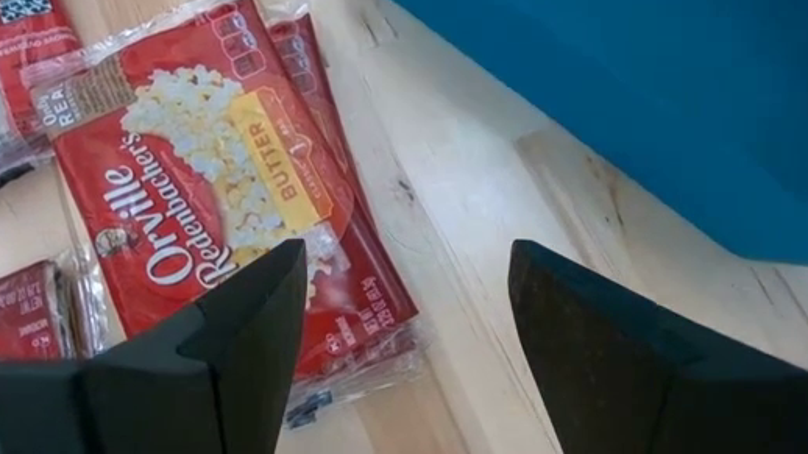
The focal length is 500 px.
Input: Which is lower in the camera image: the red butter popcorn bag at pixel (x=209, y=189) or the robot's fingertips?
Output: The robot's fingertips are lower in the camera image.
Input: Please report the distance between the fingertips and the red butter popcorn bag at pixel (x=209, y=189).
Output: The distance from the fingertips to the red butter popcorn bag at pixel (x=209, y=189) is 11.8 centimetres.
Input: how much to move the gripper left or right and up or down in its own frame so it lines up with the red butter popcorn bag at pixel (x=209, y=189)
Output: The alignment correction needed for the red butter popcorn bag at pixel (x=209, y=189) in the gripper's frame is 7.2 centimetres left and 2.0 centimetres down.
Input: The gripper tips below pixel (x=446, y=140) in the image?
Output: Yes.
